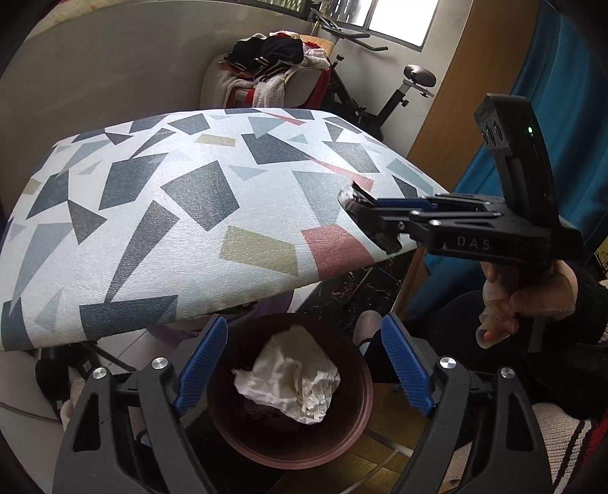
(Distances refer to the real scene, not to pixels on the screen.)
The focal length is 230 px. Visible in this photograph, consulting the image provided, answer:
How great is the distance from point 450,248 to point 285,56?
1156mm

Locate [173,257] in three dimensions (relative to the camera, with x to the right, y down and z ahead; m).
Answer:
(-0.138, 0.005, 0.225)

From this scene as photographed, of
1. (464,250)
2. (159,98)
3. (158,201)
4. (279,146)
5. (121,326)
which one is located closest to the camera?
(464,250)

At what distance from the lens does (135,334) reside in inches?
22.37

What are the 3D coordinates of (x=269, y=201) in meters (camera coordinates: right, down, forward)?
(-0.045, -0.072, 0.317)

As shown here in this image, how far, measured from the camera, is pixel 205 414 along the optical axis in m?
0.488

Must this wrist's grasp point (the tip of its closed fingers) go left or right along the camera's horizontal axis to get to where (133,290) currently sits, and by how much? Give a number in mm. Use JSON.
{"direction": "left", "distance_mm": 169}

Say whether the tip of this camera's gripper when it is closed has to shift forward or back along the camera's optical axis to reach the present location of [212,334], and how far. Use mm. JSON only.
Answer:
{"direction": "back", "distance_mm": 32}

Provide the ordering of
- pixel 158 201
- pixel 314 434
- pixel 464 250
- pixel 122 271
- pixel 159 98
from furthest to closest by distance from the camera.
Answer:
1. pixel 159 98
2. pixel 314 434
3. pixel 158 201
4. pixel 122 271
5. pixel 464 250

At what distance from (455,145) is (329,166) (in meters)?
0.831

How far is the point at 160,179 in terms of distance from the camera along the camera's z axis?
302 millimetres

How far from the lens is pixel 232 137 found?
430mm

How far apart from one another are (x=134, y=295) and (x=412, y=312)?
0.891m

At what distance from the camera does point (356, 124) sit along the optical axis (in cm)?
129.1

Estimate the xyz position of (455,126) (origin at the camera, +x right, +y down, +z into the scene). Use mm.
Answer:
(690, -569, 770)

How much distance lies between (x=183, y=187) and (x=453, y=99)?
1102 mm

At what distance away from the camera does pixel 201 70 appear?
94.0cm

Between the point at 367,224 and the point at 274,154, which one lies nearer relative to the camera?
the point at 367,224

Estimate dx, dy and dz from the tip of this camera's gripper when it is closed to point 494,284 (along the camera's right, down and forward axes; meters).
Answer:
(0.161, -0.009, 0.016)

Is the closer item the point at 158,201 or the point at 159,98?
the point at 158,201

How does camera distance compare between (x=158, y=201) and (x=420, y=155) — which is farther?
(x=420, y=155)

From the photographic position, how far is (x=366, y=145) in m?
0.555

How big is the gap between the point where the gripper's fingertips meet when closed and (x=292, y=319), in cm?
27.0

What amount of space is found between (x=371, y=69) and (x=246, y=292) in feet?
5.844

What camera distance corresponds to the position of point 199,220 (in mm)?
266

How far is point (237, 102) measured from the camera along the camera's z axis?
100.0 cm

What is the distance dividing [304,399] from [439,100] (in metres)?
1.168
